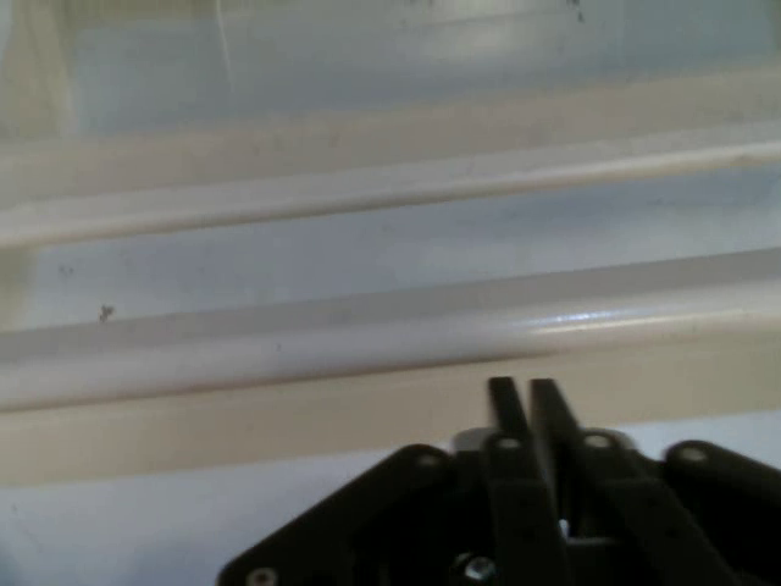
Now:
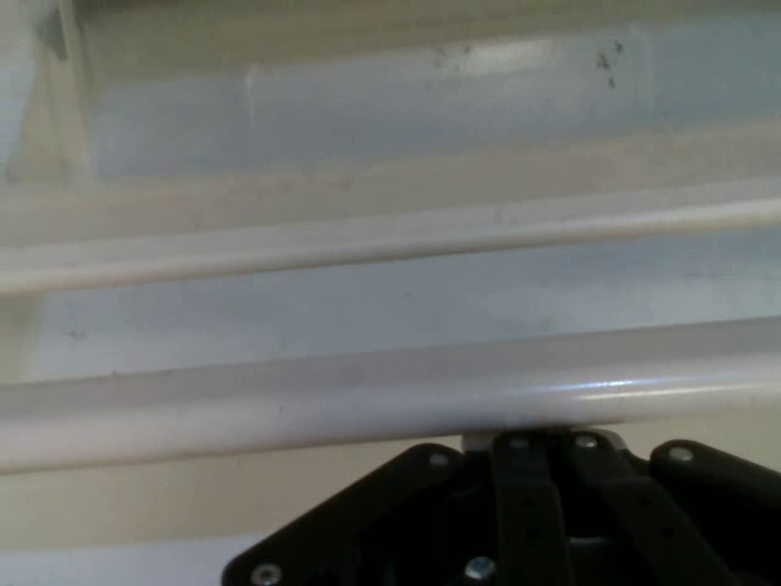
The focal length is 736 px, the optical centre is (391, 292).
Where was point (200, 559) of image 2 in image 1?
[198, 468]
